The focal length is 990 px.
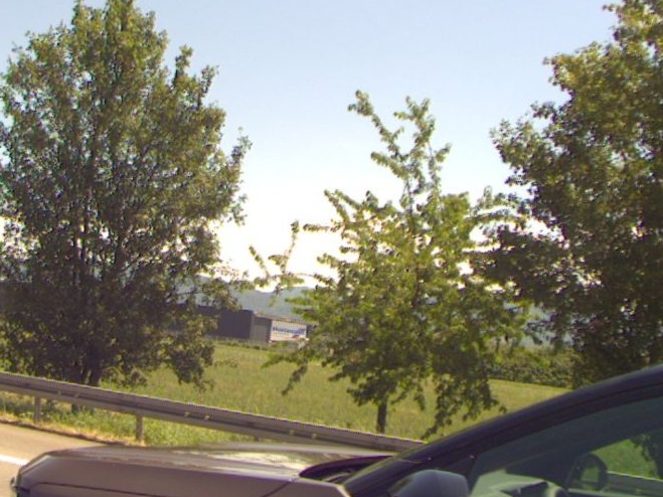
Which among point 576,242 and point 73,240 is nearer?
point 576,242

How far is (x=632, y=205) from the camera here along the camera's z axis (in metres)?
16.7

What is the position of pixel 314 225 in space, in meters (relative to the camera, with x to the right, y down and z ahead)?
(-0.34, -0.39, 18.46)

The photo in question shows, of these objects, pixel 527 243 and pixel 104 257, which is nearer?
pixel 527 243

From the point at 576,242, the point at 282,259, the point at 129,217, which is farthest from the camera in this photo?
the point at 282,259

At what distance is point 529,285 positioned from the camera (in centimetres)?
1695

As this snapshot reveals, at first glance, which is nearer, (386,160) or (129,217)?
(386,160)

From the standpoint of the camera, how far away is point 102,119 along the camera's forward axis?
20.2 metres

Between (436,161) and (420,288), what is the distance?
8.04ft

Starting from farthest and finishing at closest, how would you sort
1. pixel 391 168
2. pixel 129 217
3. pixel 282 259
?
1. pixel 282 259
2. pixel 129 217
3. pixel 391 168

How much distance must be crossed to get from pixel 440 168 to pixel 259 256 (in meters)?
3.90

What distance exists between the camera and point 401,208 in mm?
20703

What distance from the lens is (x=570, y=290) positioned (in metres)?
16.8

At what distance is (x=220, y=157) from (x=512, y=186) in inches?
238

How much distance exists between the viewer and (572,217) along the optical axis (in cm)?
1669

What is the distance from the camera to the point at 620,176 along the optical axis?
1694 centimetres

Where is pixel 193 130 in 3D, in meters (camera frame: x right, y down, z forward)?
(-2.82, -2.31, 20.29)

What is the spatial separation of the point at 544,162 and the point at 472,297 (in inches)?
98.3

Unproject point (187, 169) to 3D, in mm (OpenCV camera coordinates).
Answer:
(-3090, -1636, 21272)

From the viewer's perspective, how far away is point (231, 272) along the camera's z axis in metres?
20.3

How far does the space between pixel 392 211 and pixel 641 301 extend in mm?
4325

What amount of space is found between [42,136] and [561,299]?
10398 millimetres

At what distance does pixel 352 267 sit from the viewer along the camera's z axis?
19104 mm
